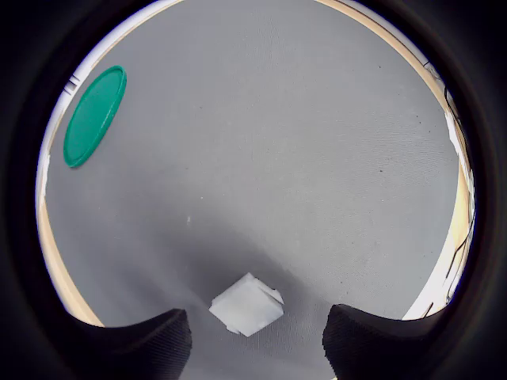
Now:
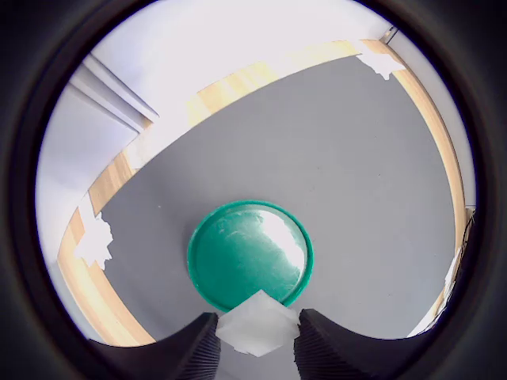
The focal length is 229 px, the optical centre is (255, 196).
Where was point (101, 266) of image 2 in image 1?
[44, 194]
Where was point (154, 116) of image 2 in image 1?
[77, 81]
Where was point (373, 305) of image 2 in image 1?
[240, 108]
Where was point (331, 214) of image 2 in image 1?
[146, 50]
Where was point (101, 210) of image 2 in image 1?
[49, 151]
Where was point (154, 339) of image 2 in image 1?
[59, 253]
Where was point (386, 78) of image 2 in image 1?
out of view
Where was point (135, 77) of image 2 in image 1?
out of view
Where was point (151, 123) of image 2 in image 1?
[76, 86]
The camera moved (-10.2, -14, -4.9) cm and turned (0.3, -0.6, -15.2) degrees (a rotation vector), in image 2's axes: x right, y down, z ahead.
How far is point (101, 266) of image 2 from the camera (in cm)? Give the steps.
Same point in image 1: (44, 194)
Lens distortion: too large to triangulate
Depth by eye ≈ 14.7 cm
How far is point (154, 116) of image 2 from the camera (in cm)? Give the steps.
Same point in image 1: (77, 81)
Lens distortion: too large to triangulate
Depth by eye ≈ 14.8 cm
